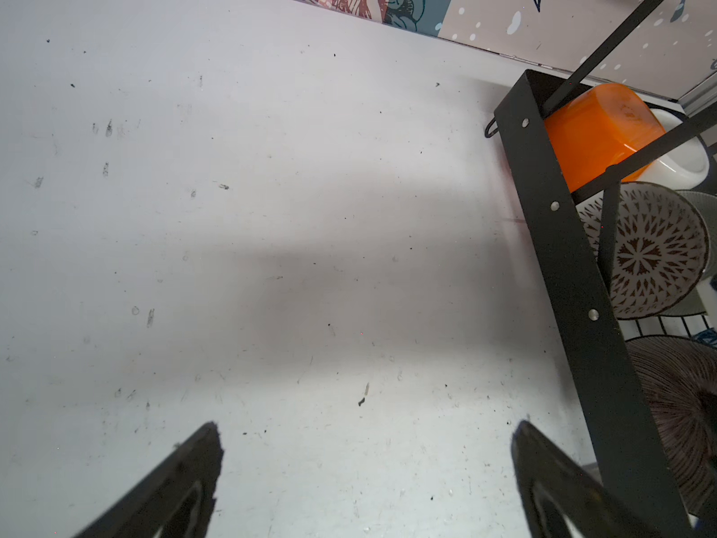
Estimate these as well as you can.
[request] Who is nearer to the camera, the spot at (126, 298) or the spot at (244, 200)?
[reply] the spot at (126, 298)
[request] Which would the camera see as farther away: the spot at (196, 200) or the spot at (661, 23)?
[reply] the spot at (661, 23)
[request] Range to the spot at (429, 187) in cm? Round it. Spell it out.
[reply] thirty-two centimetres
[request] what's the real distance the spot at (490, 113) to the spot at (244, 200)
Use cm. Round it. Spell it out.
[reply] thirty-three centimetres
[request] distance camera the spot at (45, 221)
Use cm. Round it. Spell it out.
[reply] twenty-one centimetres
